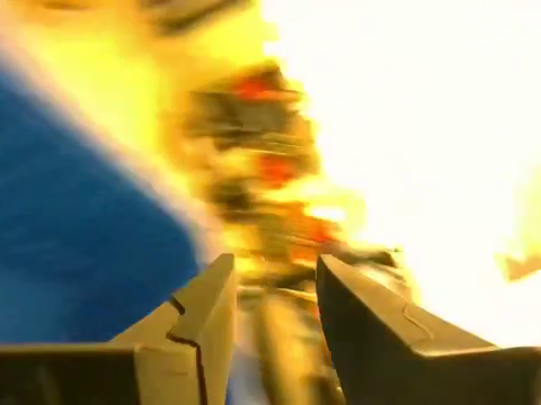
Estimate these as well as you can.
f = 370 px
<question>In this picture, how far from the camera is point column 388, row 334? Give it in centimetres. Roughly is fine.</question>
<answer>around 7 centimeters</answer>
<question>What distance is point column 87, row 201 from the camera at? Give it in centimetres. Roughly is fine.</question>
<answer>around 30 centimeters</answer>
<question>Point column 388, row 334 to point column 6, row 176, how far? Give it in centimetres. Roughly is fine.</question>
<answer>around 28 centimeters</answer>
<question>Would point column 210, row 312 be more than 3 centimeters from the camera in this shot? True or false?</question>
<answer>true</answer>
